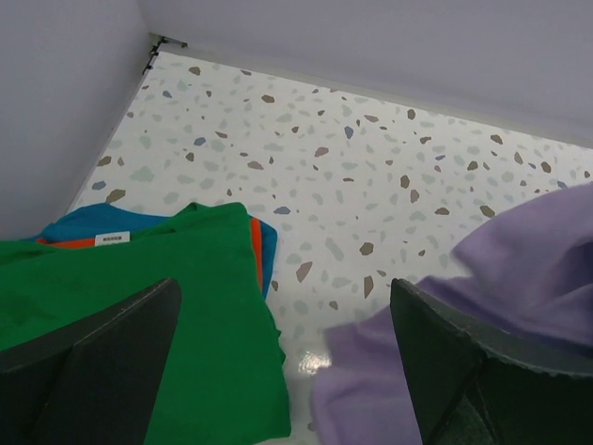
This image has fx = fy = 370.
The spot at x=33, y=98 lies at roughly 371 mm from the camera.
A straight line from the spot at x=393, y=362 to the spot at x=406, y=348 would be 267 mm long.
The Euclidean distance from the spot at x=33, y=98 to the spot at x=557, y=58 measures 614 mm.
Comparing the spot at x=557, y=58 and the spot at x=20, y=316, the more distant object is the spot at x=557, y=58.
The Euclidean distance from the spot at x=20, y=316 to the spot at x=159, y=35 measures 455 mm.
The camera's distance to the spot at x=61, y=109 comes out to 411 mm.
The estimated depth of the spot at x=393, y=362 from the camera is 367 mm.
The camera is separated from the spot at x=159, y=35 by 565 mm.
